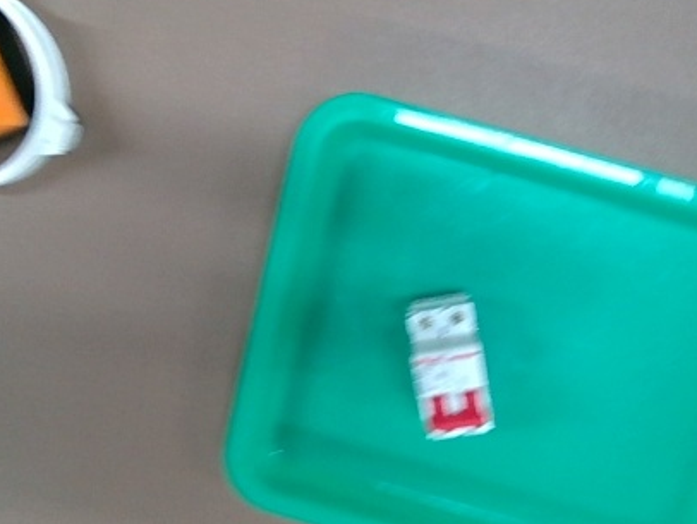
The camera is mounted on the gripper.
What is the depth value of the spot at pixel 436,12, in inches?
Approx. 14.9 inches
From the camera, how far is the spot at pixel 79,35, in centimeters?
Approx. 40.4 centimeters
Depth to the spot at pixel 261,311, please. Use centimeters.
Approx. 39.5 centimeters
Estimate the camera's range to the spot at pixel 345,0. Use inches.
Approx. 15.1 inches
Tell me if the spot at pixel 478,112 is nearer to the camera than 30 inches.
Yes
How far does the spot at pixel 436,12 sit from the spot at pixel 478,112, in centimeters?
Approx. 5.9 centimeters
